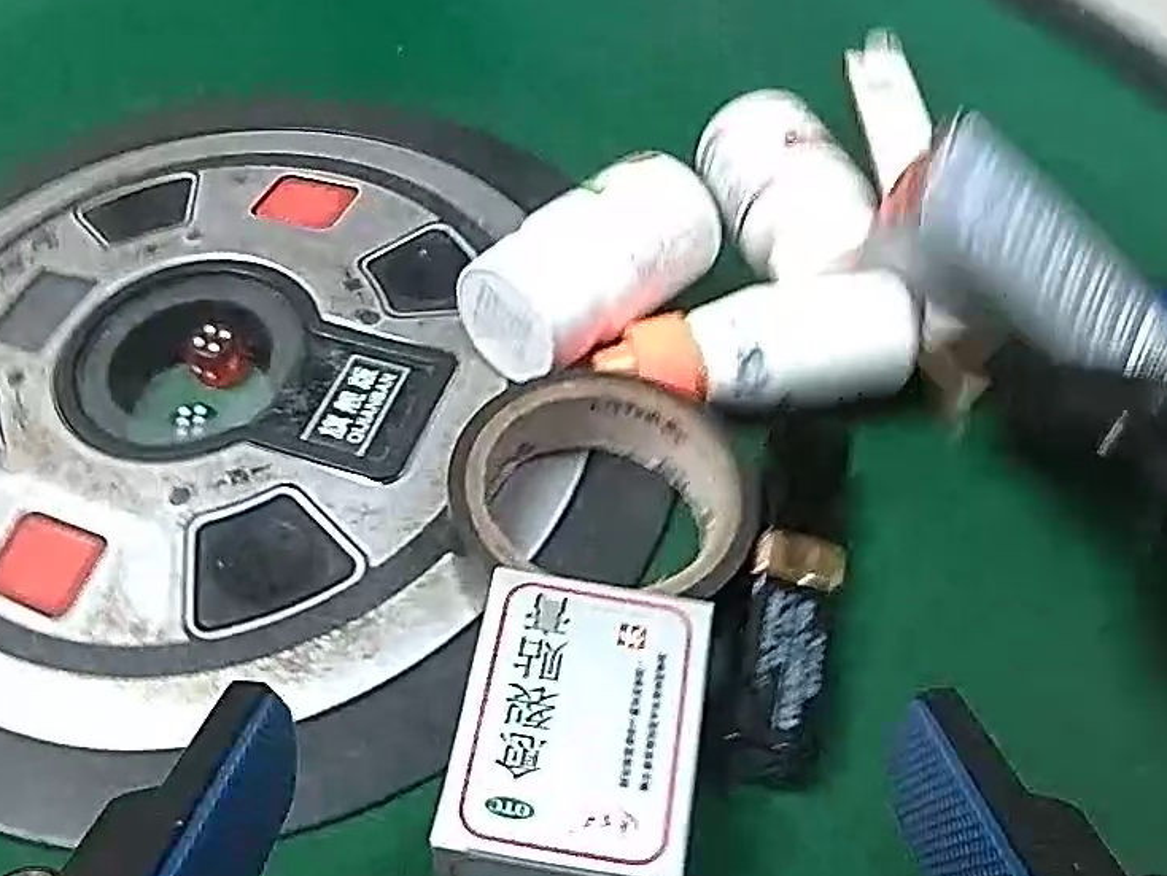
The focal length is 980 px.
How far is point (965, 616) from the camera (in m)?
0.192
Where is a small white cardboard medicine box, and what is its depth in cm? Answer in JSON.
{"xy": [569, 776], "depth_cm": 12.9}
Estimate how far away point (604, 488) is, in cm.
20.5
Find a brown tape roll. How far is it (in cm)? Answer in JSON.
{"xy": [579, 410], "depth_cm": 19.7}
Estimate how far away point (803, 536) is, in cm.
18.0
